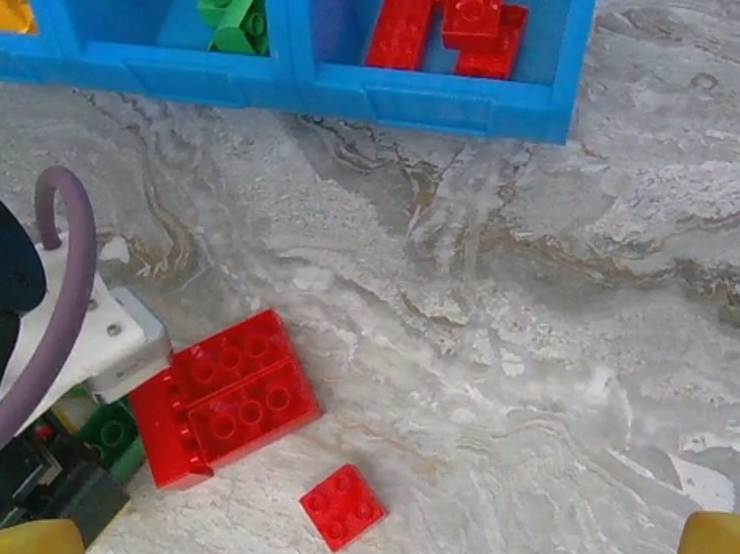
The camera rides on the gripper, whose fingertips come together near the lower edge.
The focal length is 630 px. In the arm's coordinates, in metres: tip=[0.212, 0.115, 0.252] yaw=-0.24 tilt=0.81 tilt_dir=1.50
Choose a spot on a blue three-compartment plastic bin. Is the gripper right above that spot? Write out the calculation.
Blue three-compartment plastic bin: pixel (430, 101)
Going straight down, the gripper lands at: (465, 543)
Gap right in the image ≈ -0.001 m
Gap up in the image ≈ 0.224 m
Image right, in the arm's axes = (cos(yaw), sin(yaw)) = (cos(-0.24), sin(-0.24)) = (0.971, -0.238)
Image up, in the arm's axes = (-sin(yaw), cos(yaw)) = (0.238, 0.971)
Move = gap right × image right + gap up × image up = -0.001 × (0.971, -0.238) + 0.224 × (0.238, 0.971) = (0.052, 0.218) m
Target = tip + move = (0.212, 0.115) + (0.052, 0.218) = (0.264, 0.333) m
Distance to move = √(0.052² + 0.218²) = 0.224 m
Lined up (within 0.02 m)? 0.224 ≥ 0.02, so no
